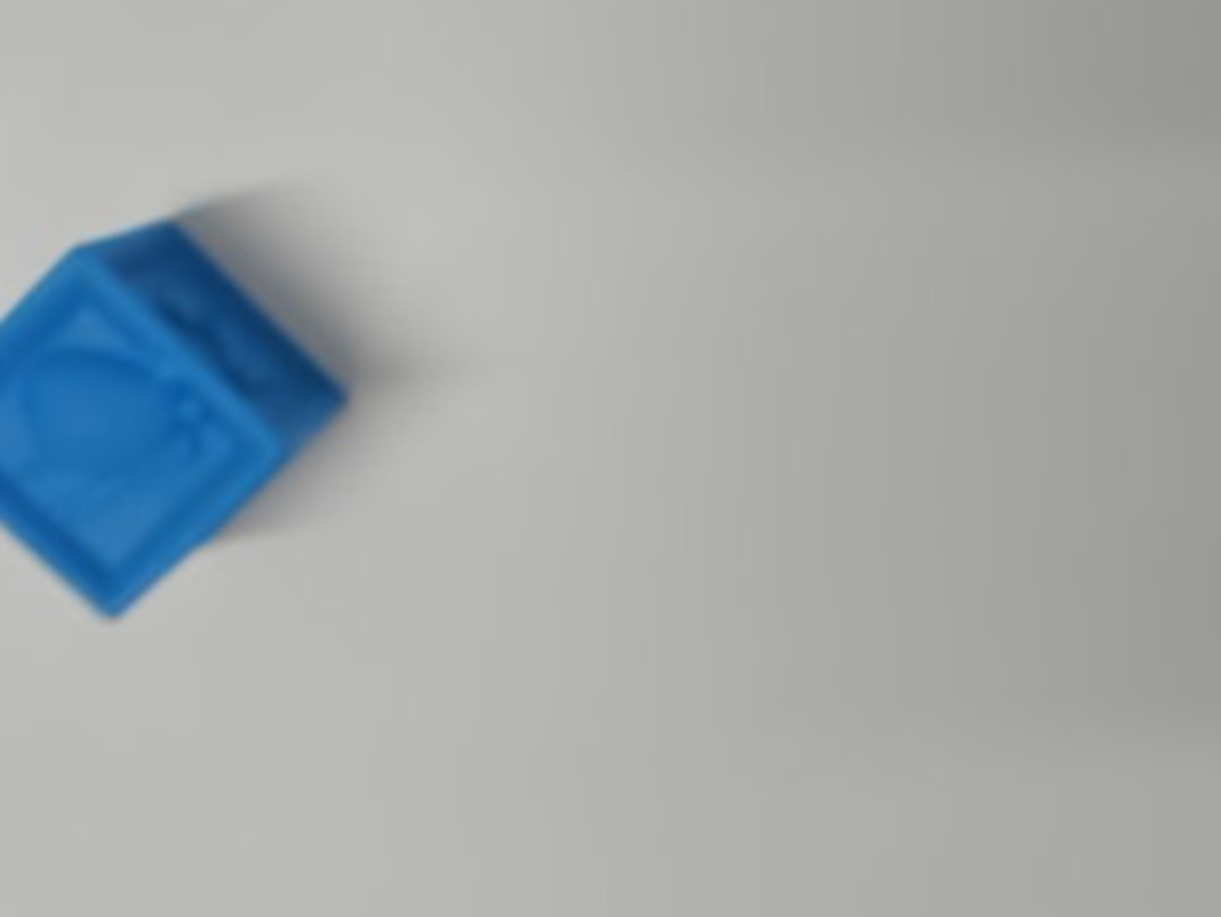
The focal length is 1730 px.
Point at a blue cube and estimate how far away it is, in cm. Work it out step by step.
Position in the image: (138, 398)
Edge pixels: (9, 526), (241, 294)
Size in the image = sqrt((241 - 9)^2 + (526 - 294)^2) = 328 px
Physical size: about 6.9 cm
Depth = focal length * physical size / size in the image = 1730 * 6.9 / 328 = 36.4 cm
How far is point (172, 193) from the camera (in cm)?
37.4
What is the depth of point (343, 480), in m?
0.40
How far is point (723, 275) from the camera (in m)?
0.38
